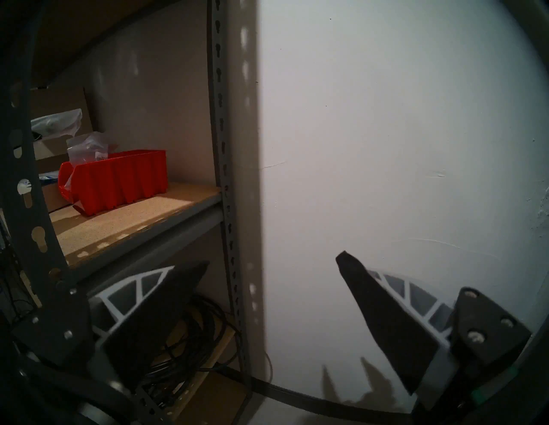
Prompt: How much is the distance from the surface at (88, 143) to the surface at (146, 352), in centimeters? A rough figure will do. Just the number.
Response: 32

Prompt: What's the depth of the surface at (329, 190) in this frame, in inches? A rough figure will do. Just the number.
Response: 14

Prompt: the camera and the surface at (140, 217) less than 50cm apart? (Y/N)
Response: Y

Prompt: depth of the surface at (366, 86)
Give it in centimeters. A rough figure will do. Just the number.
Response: 27

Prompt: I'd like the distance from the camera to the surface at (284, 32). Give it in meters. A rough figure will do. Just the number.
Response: 0.28

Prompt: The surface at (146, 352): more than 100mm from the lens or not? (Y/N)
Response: N

